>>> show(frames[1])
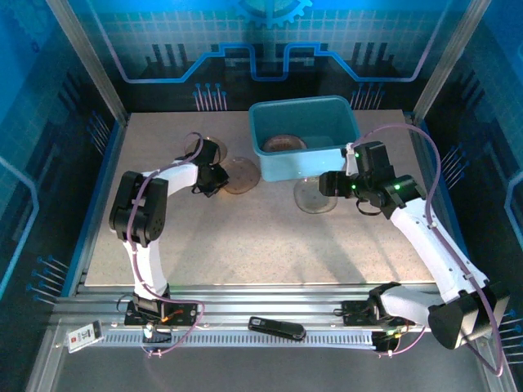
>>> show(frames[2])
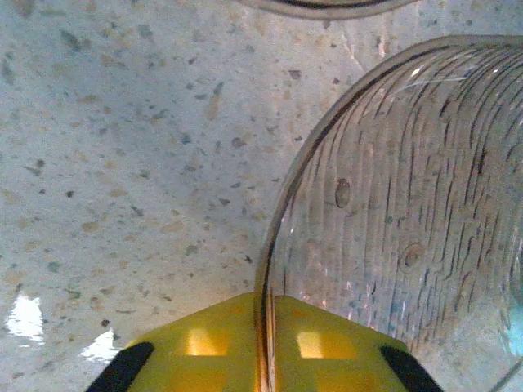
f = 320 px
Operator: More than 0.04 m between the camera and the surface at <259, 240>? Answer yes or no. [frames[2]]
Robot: yes
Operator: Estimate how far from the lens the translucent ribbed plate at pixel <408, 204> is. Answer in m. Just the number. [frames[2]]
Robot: 0.112
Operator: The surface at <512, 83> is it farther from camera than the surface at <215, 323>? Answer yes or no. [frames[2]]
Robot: yes
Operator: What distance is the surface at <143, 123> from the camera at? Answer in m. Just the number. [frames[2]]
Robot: 0.072
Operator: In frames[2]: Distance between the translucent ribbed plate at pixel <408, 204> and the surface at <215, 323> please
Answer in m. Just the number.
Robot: 0.079
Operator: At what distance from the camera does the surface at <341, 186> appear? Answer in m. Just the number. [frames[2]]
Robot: 0.098
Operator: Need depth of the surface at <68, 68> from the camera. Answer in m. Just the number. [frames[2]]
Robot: 0.064
